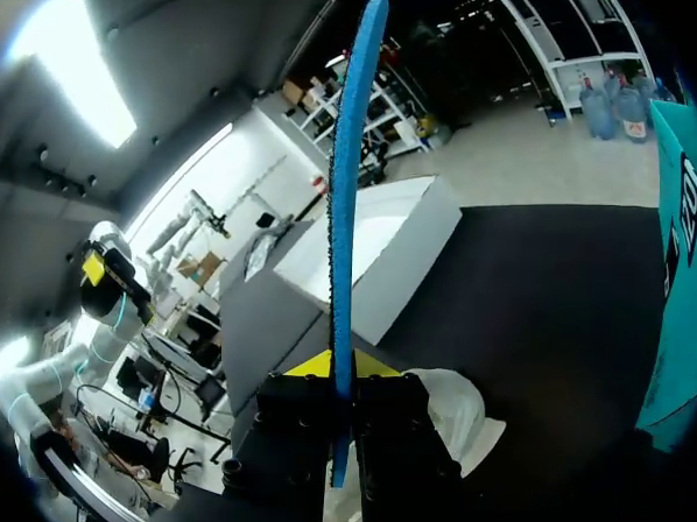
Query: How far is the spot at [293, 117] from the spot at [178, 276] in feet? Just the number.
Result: 12.7
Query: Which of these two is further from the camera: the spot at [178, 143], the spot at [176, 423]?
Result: spot at [178, 143]
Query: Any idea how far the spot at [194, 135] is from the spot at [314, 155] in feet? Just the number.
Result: 8.2
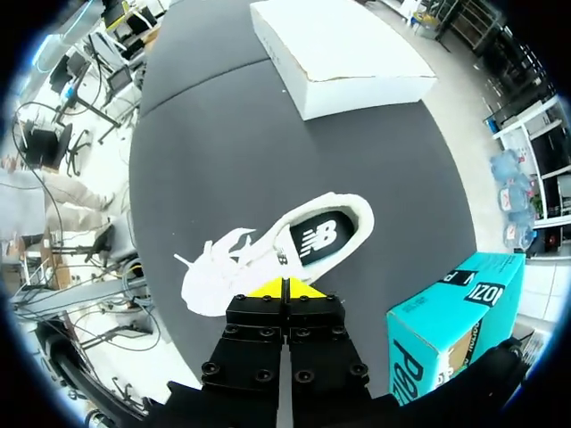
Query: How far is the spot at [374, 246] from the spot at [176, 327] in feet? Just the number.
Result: 1.3
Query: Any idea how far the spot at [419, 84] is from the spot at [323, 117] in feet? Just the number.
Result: 0.7
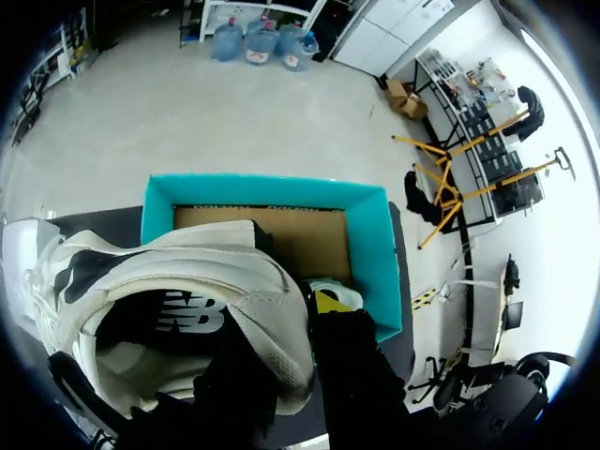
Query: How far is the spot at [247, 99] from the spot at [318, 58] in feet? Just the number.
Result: 3.9
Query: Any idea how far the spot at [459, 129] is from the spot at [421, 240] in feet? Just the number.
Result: 5.2
